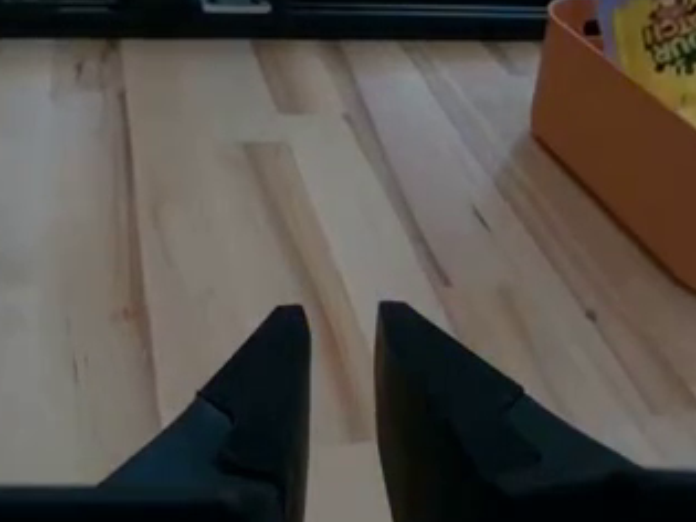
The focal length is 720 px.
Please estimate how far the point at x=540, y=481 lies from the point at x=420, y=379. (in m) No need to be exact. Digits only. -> 0.02
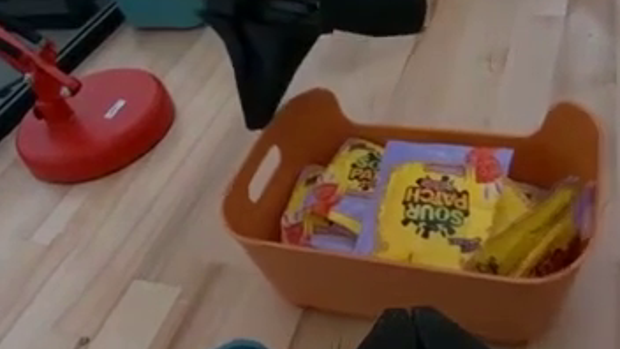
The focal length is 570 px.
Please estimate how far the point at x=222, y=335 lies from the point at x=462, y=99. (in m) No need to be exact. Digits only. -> 0.28
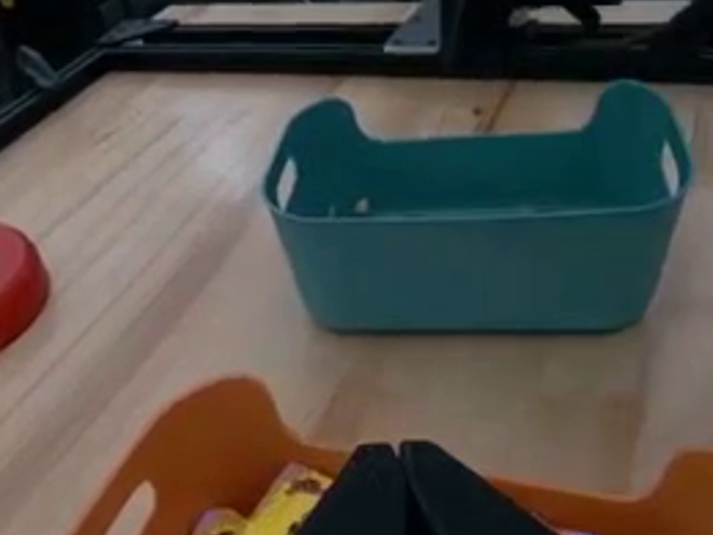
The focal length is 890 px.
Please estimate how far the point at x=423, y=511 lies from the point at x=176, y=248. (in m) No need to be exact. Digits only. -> 0.50
